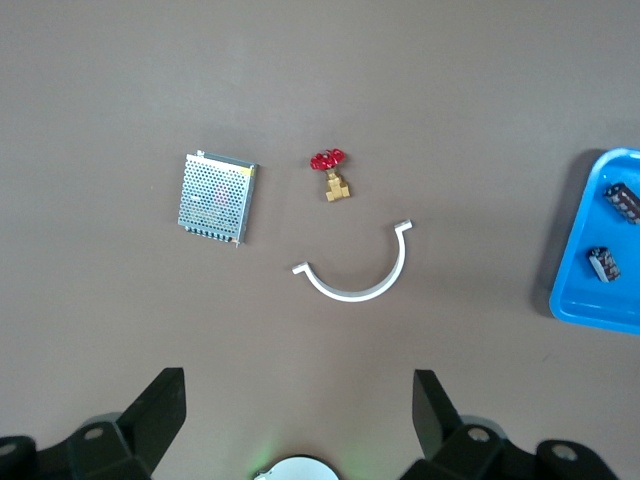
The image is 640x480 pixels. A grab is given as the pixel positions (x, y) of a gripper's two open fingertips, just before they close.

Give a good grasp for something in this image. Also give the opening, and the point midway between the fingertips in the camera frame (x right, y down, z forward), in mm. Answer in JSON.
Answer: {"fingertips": [[331, 145], [332, 204]], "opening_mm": 87, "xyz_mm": [13, -103, 584]}

